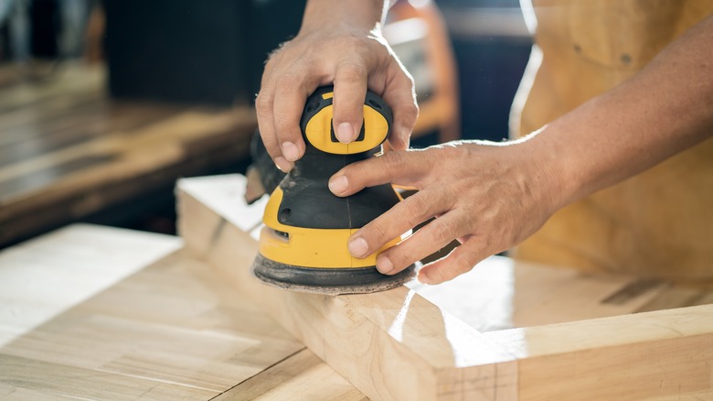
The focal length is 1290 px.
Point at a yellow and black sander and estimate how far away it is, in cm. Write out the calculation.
Location: (324, 213)
Opposite edges: (311, 290), (369, 91)
Size in the image = √((369 - 311)² + (290 - 91)²) = 207 px
Actual size ≈ 16.2 cm
Depth = focal length × actual size / size in the image = 1290 × 16.2 / 207 = 101.0 cm
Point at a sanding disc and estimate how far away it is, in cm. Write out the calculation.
Location: (326, 277)
Opposite edges: (253, 274), (410, 279)
Size in the image = √((410 - 253)² + (279 - 274)²) = 157 px
Actual size ≈ 12.2 cm
Depth = focal length × actual size / size in the image = 1290 × 12.2 / 157 = 100.2 cm
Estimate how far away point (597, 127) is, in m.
1.050
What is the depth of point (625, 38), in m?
1.247
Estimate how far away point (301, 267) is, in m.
1.007
